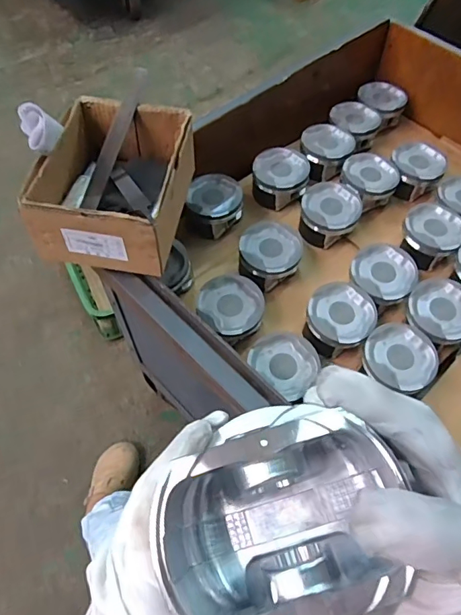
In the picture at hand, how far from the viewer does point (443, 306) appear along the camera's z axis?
0.643 m

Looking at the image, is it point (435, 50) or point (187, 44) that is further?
point (187, 44)

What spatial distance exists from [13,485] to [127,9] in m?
1.906

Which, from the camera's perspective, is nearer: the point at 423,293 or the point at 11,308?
the point at 423,293

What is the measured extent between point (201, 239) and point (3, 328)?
78.5 cm

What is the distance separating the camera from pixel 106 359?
120.2 cm

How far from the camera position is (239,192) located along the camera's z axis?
738 millimetres

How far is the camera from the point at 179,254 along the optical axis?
66.6 centimetres

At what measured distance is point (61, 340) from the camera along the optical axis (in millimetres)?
1242

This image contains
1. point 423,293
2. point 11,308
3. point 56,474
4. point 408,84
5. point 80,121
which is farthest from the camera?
point 11,308

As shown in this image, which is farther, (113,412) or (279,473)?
(113,412)

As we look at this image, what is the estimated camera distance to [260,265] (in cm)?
67.0

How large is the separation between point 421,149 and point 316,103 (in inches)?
8.28

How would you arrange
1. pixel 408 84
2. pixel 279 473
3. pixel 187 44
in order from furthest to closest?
pixel 187 44, pixel 408 84, pixel 279 473

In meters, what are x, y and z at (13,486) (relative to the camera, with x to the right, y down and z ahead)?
(-0.498, 0.409, 1.072)

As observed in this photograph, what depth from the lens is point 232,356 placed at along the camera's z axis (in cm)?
50.5

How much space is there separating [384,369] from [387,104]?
0.552m

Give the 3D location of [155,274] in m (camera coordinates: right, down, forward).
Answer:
(-0.086, -0.037, 0.534)

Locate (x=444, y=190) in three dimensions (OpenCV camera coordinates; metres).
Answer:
(0.354, -0.193, 0.772)

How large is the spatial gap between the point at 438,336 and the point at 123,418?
781 millimetres

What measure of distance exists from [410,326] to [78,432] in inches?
33.23

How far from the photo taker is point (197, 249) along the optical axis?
0.753 m

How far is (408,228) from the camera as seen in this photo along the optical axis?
70.6cm
